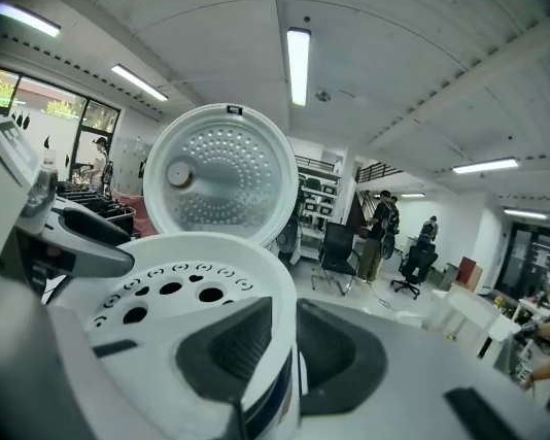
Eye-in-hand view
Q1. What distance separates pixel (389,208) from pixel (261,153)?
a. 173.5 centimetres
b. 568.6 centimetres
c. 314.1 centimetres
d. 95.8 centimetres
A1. c.

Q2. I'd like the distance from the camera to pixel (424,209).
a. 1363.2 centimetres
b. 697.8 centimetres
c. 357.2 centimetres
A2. c.

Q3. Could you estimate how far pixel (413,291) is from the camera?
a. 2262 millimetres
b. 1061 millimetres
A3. a.

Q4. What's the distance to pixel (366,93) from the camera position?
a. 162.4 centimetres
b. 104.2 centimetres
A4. a.

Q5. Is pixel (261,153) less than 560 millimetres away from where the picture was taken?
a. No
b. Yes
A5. b.

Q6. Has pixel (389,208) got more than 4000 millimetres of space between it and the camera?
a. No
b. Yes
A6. a.

